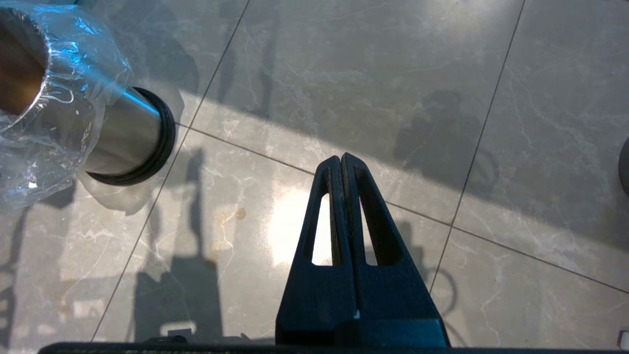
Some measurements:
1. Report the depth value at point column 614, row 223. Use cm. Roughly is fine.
around 60 centimeters
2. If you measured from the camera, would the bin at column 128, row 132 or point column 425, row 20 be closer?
the bin at column 128, row 132
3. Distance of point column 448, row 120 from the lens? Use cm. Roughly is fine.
around 65 centimeters
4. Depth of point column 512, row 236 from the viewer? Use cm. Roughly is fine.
around 61 centimeters
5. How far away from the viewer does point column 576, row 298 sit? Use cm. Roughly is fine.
around 58 centimeters
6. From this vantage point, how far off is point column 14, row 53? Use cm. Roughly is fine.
around 49 centimeters
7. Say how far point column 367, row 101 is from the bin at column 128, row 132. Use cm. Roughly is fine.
around 47 centimeters
